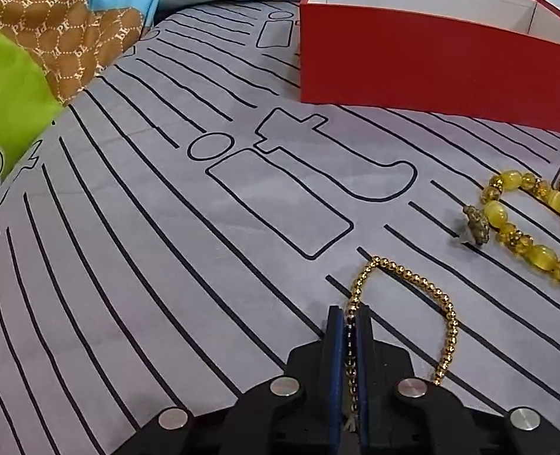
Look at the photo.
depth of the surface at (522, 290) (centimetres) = 13
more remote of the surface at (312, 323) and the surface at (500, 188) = surface at (500, 188)
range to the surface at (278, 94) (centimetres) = 23
